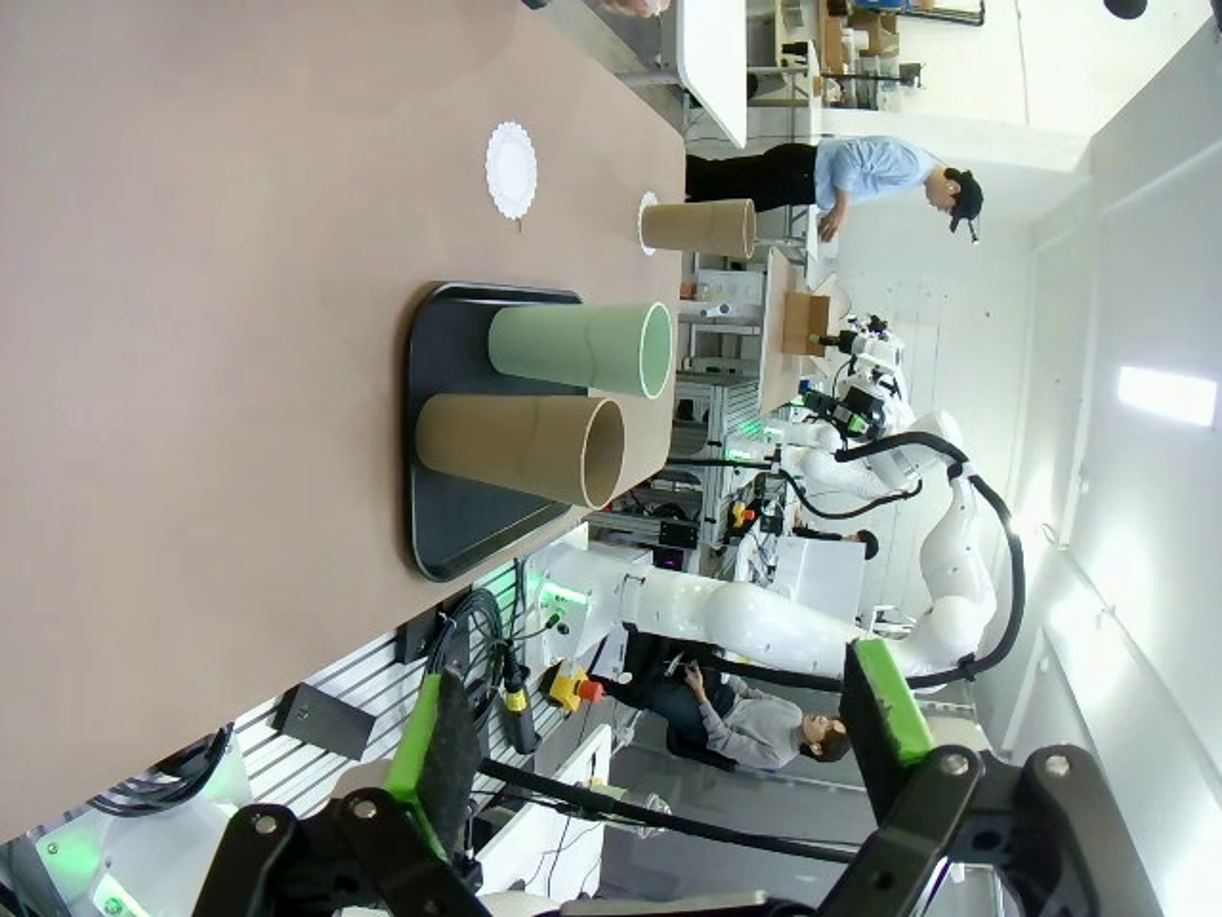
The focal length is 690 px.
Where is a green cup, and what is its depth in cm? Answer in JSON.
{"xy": [613, 348], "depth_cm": 58.1}
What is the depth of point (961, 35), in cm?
397.4
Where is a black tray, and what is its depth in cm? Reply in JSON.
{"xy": [461, 520], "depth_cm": 64.0}
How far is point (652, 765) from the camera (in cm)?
417.1
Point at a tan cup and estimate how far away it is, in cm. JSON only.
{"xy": [554, 447], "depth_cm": 49.8}
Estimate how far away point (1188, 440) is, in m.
2.429
